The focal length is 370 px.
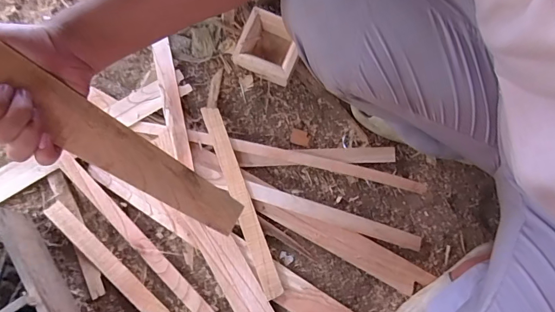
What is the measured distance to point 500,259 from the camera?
399 mm

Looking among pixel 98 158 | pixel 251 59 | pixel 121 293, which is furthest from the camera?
pixel 251 59

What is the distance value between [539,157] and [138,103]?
64.2 cm

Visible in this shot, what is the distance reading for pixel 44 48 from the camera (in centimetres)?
35.9

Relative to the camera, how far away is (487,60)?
0.396m

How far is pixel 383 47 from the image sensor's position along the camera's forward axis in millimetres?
390

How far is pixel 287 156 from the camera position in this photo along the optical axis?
72.0cm

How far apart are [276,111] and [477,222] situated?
0.441 meters

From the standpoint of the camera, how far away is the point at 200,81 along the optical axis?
29.60 inches

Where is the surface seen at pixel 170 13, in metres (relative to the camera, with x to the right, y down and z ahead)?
(-0.114, -0.152, 0.398)

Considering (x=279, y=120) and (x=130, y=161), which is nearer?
(x=130, y=161)

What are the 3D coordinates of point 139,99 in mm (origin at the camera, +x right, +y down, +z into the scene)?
(-265, -108, 717)

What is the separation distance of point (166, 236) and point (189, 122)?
222mm

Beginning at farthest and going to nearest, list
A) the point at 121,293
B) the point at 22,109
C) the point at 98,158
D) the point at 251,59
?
the point at 251,59
the point at 121,293
the point at 98,158
the point at 22,109

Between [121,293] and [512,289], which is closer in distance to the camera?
[512,289]

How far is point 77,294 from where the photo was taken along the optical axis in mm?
637

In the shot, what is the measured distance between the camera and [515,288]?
341 millimetres

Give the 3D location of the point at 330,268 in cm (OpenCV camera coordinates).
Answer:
(9.8, 20.7, 68.5)

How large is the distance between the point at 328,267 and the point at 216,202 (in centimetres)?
26.3

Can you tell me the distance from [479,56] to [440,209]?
396 mm

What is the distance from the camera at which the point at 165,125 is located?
716mm

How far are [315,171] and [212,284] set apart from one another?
0.281 metres

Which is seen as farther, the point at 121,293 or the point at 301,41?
the point at 121,293
